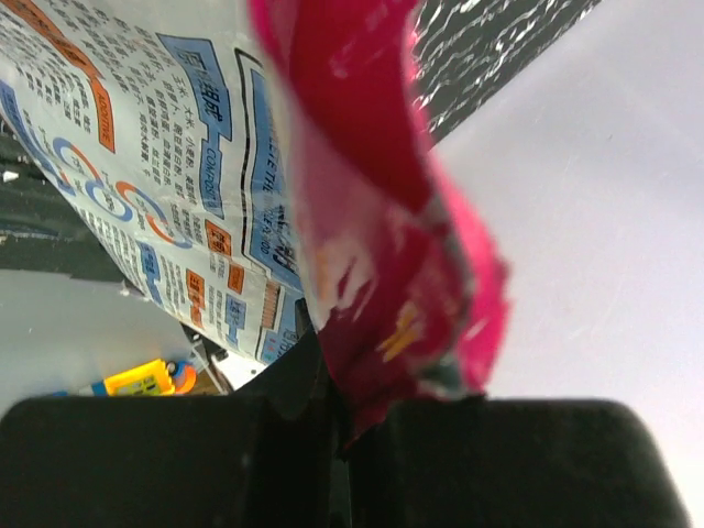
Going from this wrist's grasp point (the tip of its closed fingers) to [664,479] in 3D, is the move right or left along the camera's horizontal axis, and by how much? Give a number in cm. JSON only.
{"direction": "right", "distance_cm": 2.5}

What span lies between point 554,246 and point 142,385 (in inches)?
28.54

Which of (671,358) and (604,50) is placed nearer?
(671,358)

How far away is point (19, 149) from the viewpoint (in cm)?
33.2

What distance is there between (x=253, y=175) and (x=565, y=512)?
0.140 metres

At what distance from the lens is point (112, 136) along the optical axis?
0.551 feet

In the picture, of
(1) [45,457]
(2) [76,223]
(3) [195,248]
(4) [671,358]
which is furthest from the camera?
(4) [671,358]

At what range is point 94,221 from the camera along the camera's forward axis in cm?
23.3

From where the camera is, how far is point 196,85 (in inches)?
5.16

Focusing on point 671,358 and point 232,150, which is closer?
point 232,150

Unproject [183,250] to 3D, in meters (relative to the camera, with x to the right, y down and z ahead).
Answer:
(-0.079, -0.008, 0.210)

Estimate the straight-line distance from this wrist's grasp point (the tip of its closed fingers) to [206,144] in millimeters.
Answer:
76

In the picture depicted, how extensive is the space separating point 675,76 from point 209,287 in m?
0.660

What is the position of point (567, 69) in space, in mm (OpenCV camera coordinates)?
(324, -287, 619)

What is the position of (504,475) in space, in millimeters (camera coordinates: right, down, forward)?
(11, 15, 30)

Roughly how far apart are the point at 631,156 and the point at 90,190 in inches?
24.87

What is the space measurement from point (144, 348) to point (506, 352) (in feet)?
1.908

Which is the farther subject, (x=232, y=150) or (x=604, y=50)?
(x=604, y=50)

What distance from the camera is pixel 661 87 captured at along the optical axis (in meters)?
0.564

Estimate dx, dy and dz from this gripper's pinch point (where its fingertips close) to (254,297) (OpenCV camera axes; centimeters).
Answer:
(-4.3, -0.3, 6.5)

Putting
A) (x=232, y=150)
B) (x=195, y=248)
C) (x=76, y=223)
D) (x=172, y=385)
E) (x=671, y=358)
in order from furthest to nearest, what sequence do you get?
(x=172, y=385) → (x=671, y=358) → (x=76, y=223) → (x=195, y=248) → (x=232, y=150)

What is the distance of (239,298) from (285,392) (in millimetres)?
149

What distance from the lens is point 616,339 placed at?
0.548 metres

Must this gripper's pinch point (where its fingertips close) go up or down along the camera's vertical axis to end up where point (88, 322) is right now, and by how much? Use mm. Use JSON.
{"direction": "down", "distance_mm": 56}

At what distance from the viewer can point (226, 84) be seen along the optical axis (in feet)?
0.415

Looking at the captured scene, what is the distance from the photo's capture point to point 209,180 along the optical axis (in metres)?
0.163

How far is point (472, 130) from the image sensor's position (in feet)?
2.187
